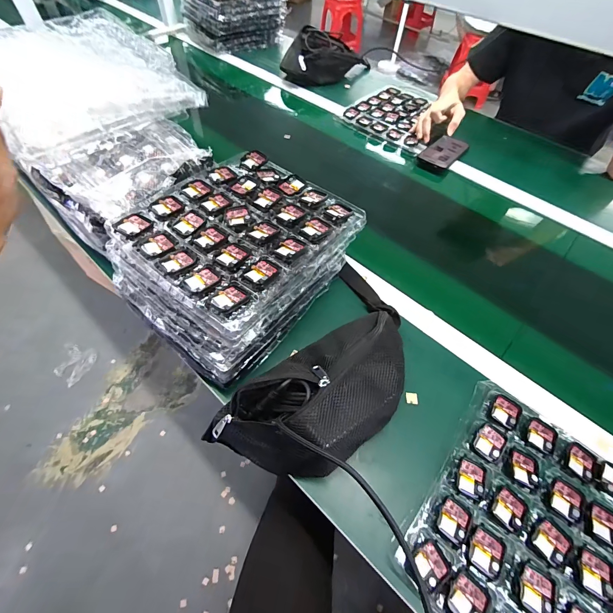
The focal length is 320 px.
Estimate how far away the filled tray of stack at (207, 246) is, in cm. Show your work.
Opposite edges: (107, 252), (364, 214)
Real size across the line of sight: about 38.9 cm
Size in the image = sqrt((364 - 107)^2 + (252 - 214)^2) = 260 px
Depth = focal length * real size / size in the image = 320 * 38.9 / 260 = 47.9 cm
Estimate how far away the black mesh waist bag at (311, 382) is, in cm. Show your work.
Opposite edges: (393, 307), (256, 465)
Real size across the line of sight: about 27.5 cm
Size in the image = sqrt((393 - 256)^2 + (465 - 307)^2) = 209 px
Depth = focal length * real size / size in the image = 320 * 27.5 / 209 = 42.1 cm
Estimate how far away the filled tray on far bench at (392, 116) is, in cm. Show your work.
Opposite edges: (344, 110), (425, 145)
Real size across the line of sight: about 25.3 cm
Size in the image = sqrt((425 - 344)^2 + (145 - 110)^2) = 88 px
Depth = focal length * real size / size in the image = 320 * 25.3 / 88 = 92.0 cm
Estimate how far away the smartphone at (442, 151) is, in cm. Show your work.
Opposite edges: (417, 163), (468, 145)
Real size across the line of sight: about 13.6 cm
Size in the image = sqrt((468 - 417)^2 + (163 - 145)^2) = 54 px
Depth = focal length * real size / size in the image = 320 * 13.6 / 54 = 80.6 cm
